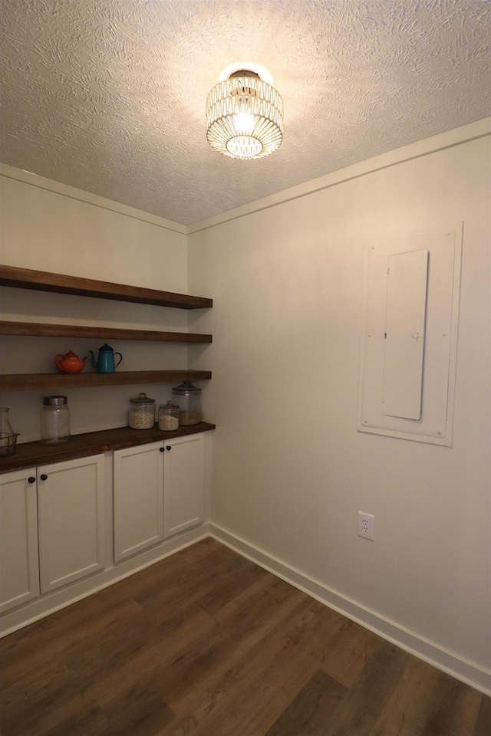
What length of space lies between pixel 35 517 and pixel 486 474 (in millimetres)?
2163

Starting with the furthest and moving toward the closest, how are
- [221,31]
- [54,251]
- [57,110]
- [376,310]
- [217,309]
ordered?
[217,309], [54,251], [376,310], [57,110], [221,31]

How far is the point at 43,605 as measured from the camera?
6.38ft

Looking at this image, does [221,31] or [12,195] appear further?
[12,195]

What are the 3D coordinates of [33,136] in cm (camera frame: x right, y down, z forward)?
(-99, -108, 169)

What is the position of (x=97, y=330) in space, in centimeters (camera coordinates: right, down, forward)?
(-87, -22, 213)

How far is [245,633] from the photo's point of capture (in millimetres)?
1862

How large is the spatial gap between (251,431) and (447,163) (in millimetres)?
1837

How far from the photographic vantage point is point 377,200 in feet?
6.12

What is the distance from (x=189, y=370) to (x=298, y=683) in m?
1.91

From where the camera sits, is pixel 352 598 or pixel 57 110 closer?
pixel 57 110

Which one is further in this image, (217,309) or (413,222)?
(217,309)

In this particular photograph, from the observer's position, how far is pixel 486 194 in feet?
5.05

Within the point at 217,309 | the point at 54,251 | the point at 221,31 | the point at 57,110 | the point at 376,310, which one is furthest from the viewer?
the point at 217,309

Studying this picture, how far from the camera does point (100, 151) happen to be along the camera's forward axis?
181 cm

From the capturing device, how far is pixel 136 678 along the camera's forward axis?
1.60 m

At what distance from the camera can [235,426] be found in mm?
2615

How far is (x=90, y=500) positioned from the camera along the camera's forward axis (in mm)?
2100

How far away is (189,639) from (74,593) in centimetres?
74

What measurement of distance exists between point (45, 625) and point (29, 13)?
100 inches

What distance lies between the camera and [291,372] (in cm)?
224

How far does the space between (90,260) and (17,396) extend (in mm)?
967

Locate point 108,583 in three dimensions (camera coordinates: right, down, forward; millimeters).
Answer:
(-835, 1317, 2209)
